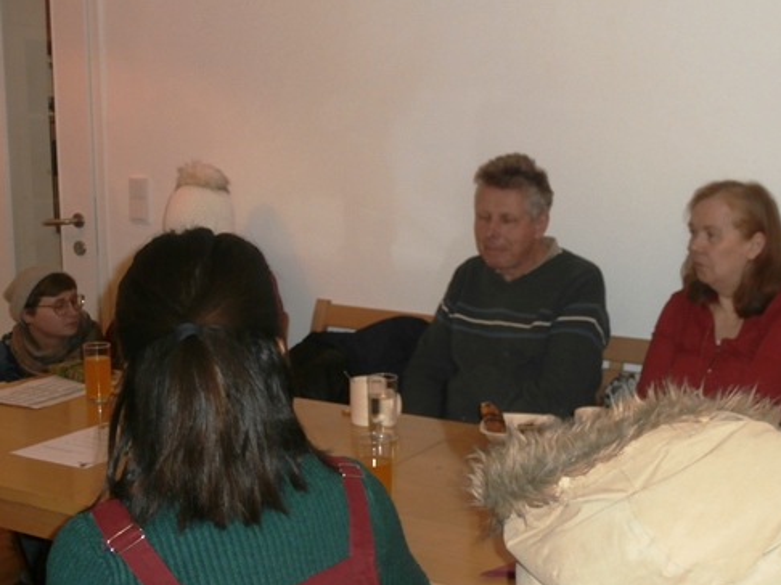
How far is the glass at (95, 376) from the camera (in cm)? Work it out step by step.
Opposite edges: (95, 341), (99, 403)
Real size ≈ 14.3 cm
Size in pixels = √((99 − 95)² + (403 − 341)²) = 62 px
Focal length ≈ 1130 px
Distance from the camera = focal length × real size ÷ size in pixels = 1130 × 14.3 ÷ 62 = 260.6 cm
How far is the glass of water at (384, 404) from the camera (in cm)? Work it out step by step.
Opposite edges: (382, 373), (383, 434)
Real size ≈ 12.9 cm
Size in pixels = √((383 − 382)² + (434 − 373)²) = 61 px
Distance from the camera = focal length × real size ÷ size in pixels = 1130 × 12.9 ÷ 61 = 239.0 cm
